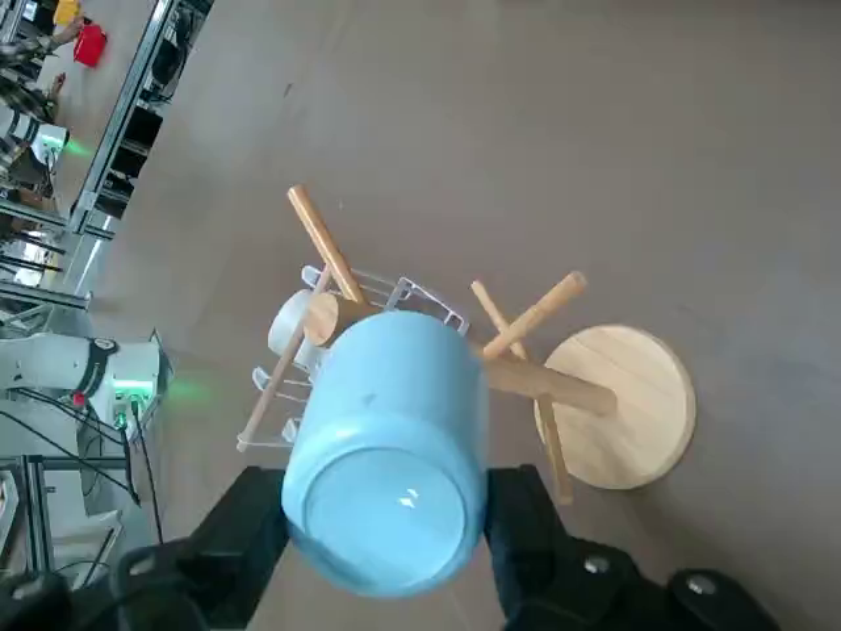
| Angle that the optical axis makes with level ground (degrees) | 46 |
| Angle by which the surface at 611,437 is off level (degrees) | 2 |
